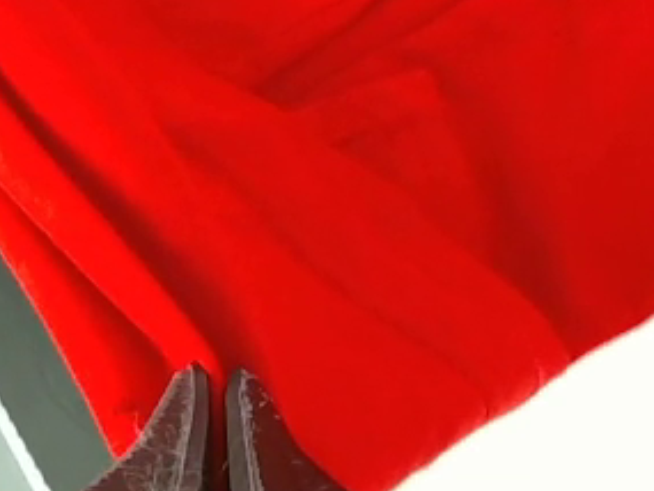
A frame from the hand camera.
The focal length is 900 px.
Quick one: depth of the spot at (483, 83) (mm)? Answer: 265
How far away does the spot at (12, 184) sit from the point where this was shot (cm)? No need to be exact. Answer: 17
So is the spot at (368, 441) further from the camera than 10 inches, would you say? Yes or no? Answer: No.
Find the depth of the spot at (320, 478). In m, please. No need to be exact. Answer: 0.10
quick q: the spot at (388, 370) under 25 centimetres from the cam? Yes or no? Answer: Yes.
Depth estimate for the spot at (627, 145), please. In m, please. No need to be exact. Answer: 0.25
